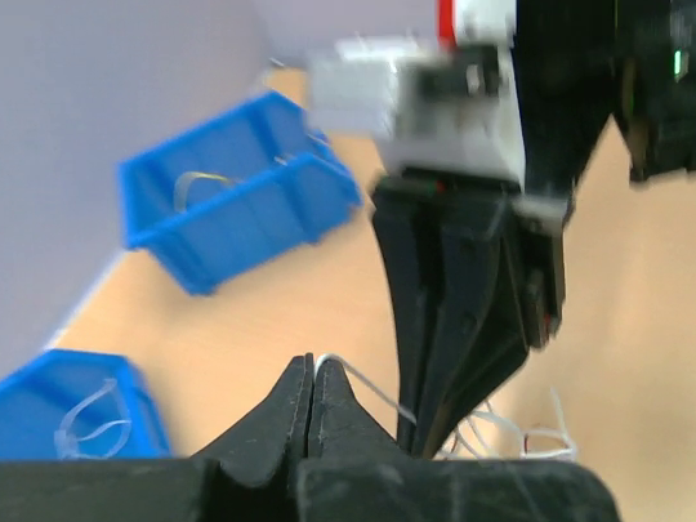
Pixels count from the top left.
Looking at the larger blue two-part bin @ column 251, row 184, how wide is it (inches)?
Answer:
6.8 inches
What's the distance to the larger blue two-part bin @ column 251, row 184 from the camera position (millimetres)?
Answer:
490 millimetres
